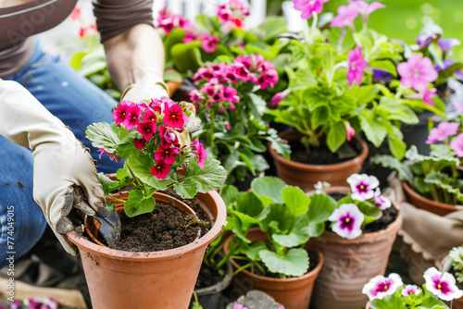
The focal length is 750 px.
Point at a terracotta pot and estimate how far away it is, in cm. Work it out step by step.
Position in the image: (317, 171)
Edge pixels: (276, 166), (361, 166)
Apparent size = 361 − 276 = 85 px
Actual size ≈ 15.7 cm
Distance from the camera = focal length × actual size ÷ apparent size = 750 × 15.7 ÷ 85 = 138.5 cm
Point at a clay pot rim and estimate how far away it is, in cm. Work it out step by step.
Position in the image: (157, 253)
Edge pixels: (76, 244), (222, 226)
Apparent size = √((222 − 76)² + (244 − 226)²) = 147 px
Actual size ≈ 18.4 cm
Distance from the camera = focal length × actual size ÷ apparent size = 750 × 18.4 ÷ 147 = 93.9 cm
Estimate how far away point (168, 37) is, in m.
1.561
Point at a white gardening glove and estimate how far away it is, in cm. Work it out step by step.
Position in the image: (158, 92)
Edge pixels: (135, 82), (197, 129)
Apparent size = √((197 − 135)² + (129 − 82)²) = 78 px
Actual size ≈ 11.7 cm
Distance from the camera = focal length × actual size ÷ apparent size = 750 × 11.7 ÷ 78 = 112.5 cm
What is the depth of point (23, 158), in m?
1.128
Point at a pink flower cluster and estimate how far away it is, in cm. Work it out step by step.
Position in the image: (158, 131)
Edge pixels: (122, 101), (203, 167)
Apparent size = √((203 − 122)² + (167 − 101)²) = 104 px
Actual size ≈ 12.9 cm
Distance from the camera = focal length × actual size ÷ apparent size = 750 × 12.9 ÷ 104 = 93.0 cm
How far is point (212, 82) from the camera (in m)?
1.234
